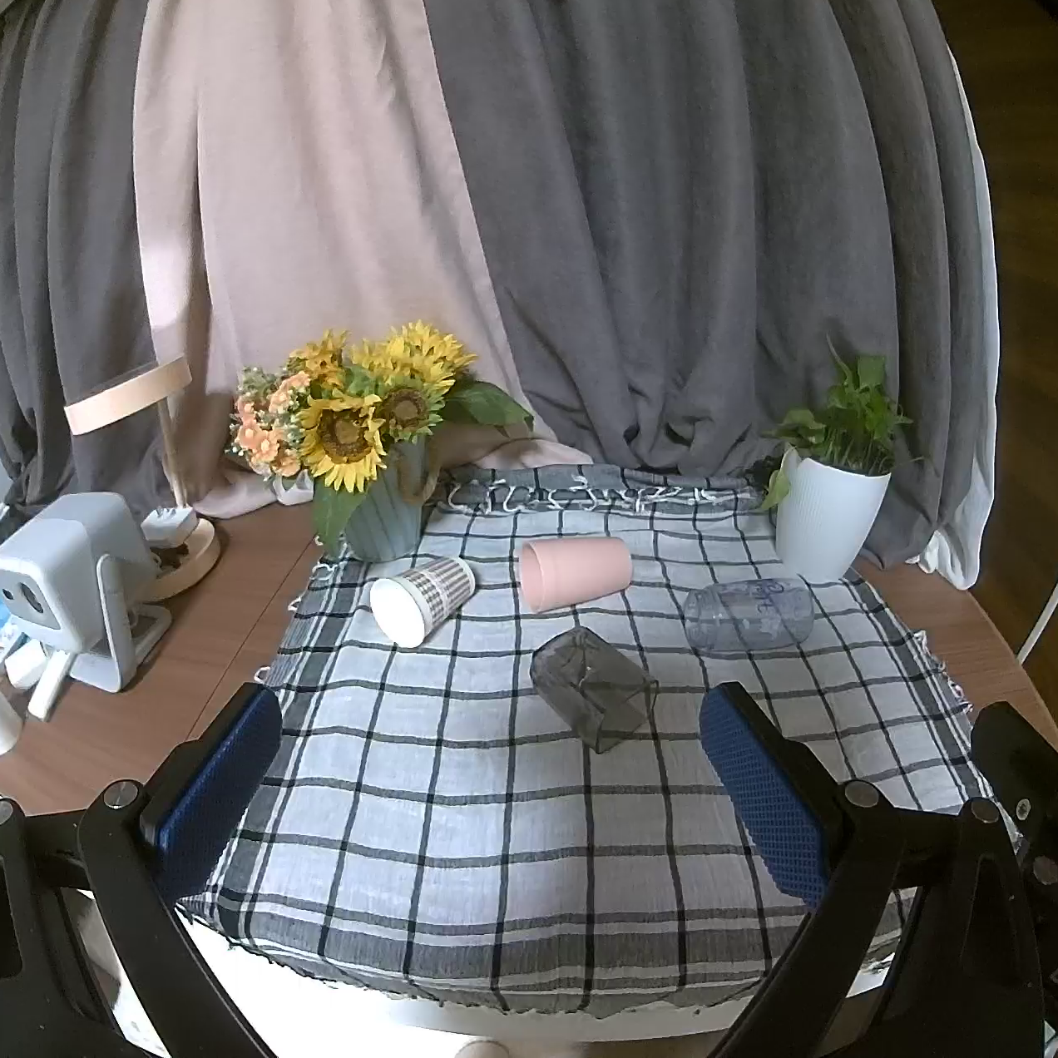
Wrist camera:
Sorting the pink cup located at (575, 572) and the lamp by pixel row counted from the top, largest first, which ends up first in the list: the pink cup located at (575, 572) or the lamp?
The pink cup
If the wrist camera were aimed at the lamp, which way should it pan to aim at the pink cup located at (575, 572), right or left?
Right
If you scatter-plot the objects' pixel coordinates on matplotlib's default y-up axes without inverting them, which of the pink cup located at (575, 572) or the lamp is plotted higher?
The pink cup
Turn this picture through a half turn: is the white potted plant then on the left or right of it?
Left
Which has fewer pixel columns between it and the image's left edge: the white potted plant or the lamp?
The lamp
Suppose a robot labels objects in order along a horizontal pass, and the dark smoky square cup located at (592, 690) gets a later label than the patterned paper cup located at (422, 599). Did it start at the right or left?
Left
